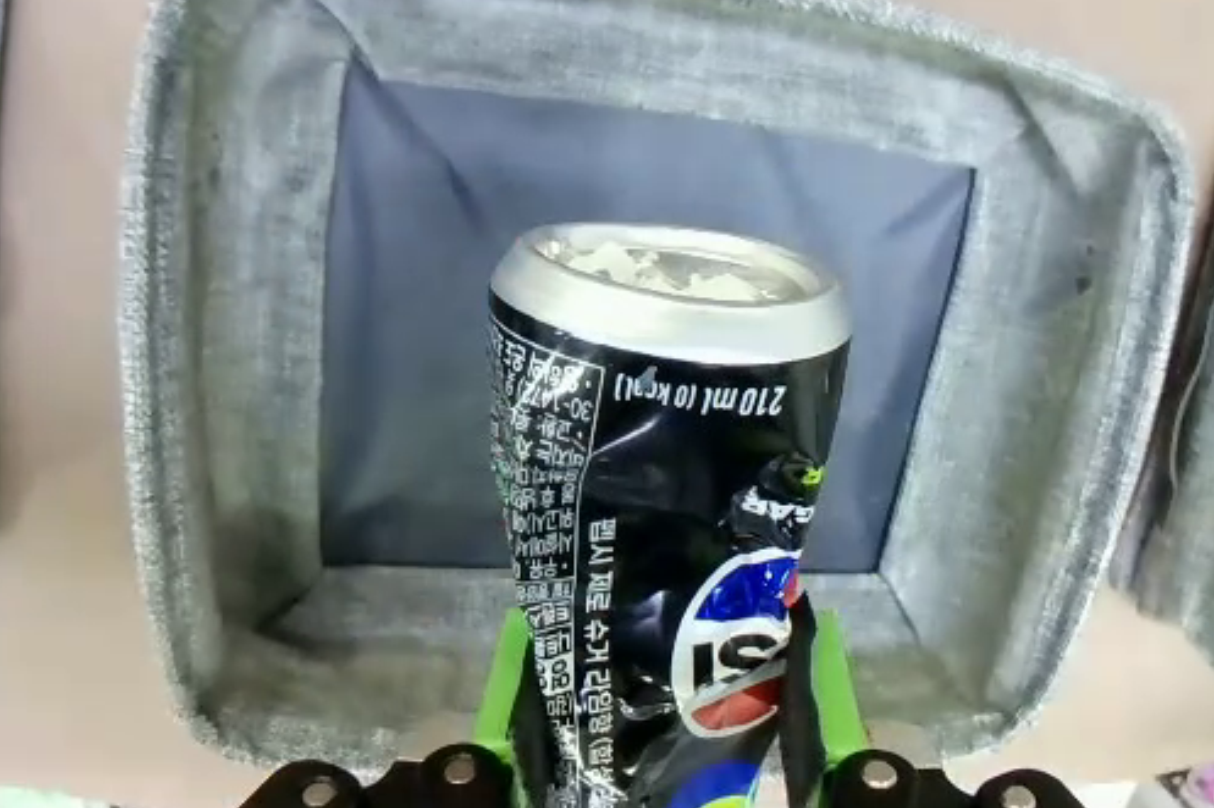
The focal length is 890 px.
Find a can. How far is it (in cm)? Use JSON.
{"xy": [670, 360], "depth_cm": 10.2}
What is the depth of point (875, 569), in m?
0.328
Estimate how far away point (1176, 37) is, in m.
0.280
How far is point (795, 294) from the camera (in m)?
0.110
